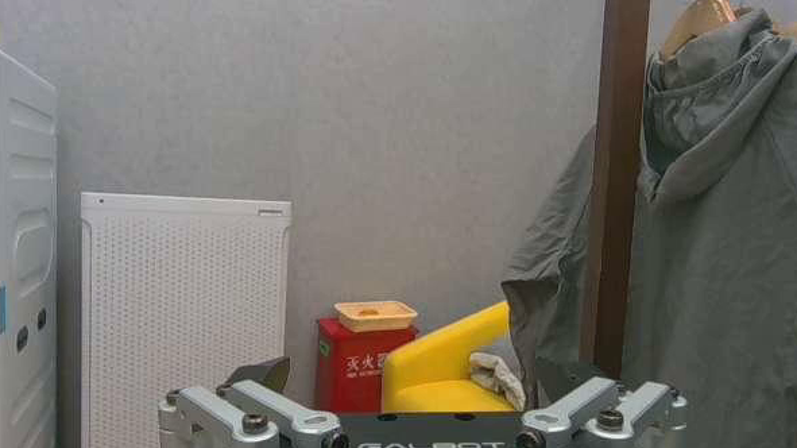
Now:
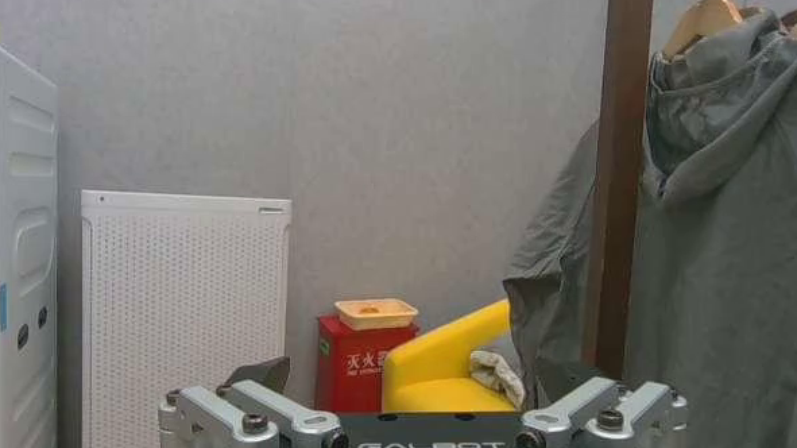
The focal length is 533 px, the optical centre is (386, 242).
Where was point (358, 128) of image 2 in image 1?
[357, 130]
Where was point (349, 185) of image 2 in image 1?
[349, 187]
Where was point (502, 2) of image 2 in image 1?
[501, 4]
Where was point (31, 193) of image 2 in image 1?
[31, 195]
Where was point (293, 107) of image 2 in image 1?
[292, 109]
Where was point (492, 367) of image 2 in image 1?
[492, 369]
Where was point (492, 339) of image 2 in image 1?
[492, 341]
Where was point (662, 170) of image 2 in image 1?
[658, 171]
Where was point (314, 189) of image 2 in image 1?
[314, 191]
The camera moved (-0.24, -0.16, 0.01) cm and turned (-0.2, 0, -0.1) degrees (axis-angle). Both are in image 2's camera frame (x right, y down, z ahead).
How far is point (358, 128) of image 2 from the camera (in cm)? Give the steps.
Match in image 1: (357, 130)
Lens distortion: small
With the camera's turn undone = (357, 130) rotated by (0.2, 0, 0.1) degrees = (357, 128)
Parallax in x = 357 - 358 = -1 px, too small to triangulate
Depth ≈ 210.1 cm
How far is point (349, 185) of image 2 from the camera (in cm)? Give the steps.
Match in image 1: (349, 187)
Lens distortion: small
With the camera's turn undone = (349, 187) rotated by (0.2, 0, 0.1) degrees = (349, 185)
Parallax in x = 349 - 349 = 0 px, too small to triangulate
Depth ≈ 211.4 cm
